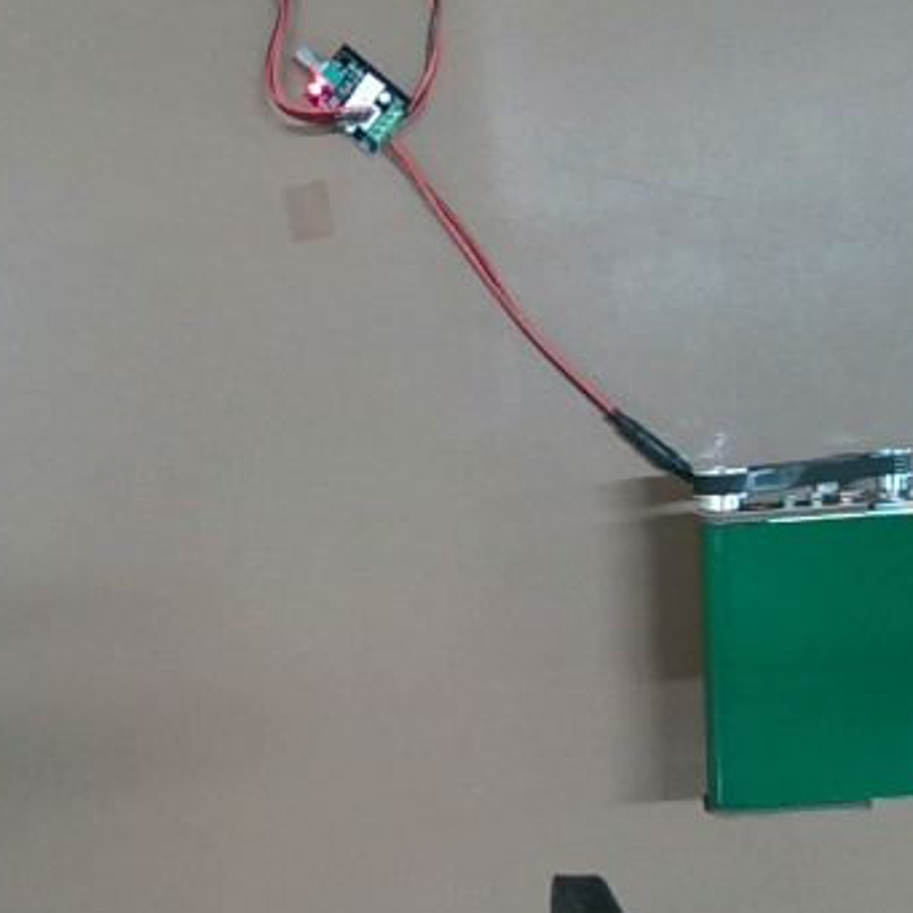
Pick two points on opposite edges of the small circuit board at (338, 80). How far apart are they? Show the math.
Physical span ≈ 6.3 cm
Edges: (305, 52), (394, 129)
Apparent span = √((394 - 305)² + (129 - 52)²) = 118 px
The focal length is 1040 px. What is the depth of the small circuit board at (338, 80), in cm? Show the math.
Depth = focal length × physical span / apparent span = 1040 × 6.3 / 118 = 55.5 cm
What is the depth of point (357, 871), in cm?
60.7
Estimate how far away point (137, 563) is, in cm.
58.7
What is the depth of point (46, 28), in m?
0.551
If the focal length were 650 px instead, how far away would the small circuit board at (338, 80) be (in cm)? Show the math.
Depth = focal length × physical span / apparent span = 650 × 6.3 / 118 = 34.7 cm
